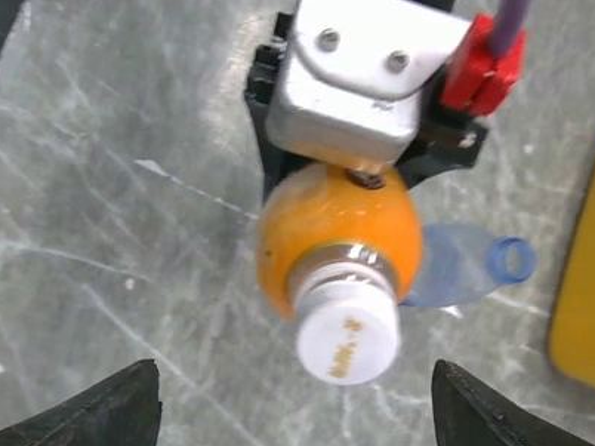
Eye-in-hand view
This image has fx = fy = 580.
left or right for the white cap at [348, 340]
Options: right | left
right
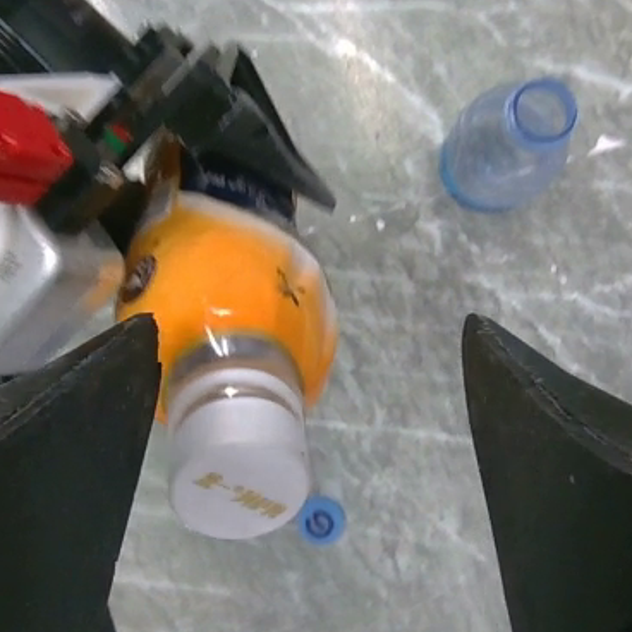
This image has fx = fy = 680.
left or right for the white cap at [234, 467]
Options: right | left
left
